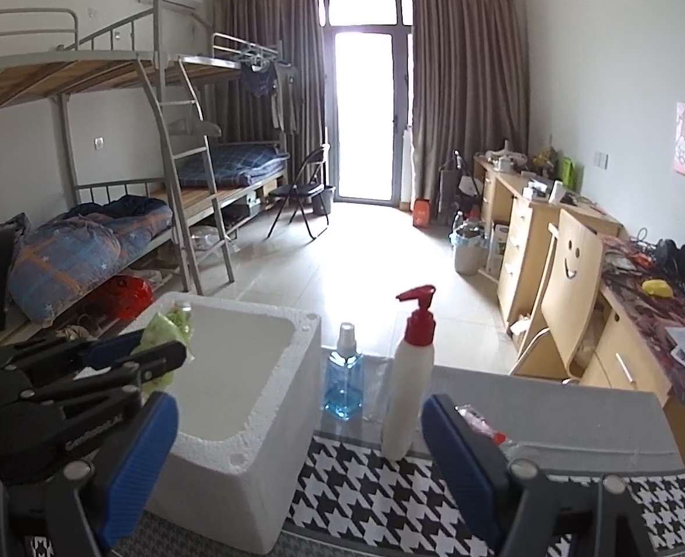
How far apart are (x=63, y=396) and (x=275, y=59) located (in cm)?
328.8

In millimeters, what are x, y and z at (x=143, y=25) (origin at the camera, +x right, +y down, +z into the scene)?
(-1651, -2306, 2203)

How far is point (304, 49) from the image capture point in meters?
3.128

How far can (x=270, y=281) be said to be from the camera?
7.572ft

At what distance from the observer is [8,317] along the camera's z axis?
97.4cm

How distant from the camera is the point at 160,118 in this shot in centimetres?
149.2

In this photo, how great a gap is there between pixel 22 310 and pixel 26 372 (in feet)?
4.316

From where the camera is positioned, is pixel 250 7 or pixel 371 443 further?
pixel 250 7

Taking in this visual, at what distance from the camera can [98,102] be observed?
2.057 m

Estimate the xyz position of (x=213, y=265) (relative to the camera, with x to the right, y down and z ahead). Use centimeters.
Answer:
(-93.1, -10.0, 248.2)

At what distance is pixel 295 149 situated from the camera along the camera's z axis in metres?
3.598

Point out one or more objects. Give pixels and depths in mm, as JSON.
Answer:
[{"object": "houndstooth cloth", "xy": [386, 493], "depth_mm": 318}, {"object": "bag", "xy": [167, 329], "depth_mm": 211}, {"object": "blue spray bottle", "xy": [343, 376], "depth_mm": 386}]

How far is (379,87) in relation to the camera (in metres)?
3.366

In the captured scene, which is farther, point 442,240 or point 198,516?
point 442,240

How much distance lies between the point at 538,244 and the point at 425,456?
153.8 centimetres

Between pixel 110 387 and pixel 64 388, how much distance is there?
0.083ft

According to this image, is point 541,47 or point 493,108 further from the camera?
point 493,108

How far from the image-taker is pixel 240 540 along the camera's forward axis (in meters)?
0.232
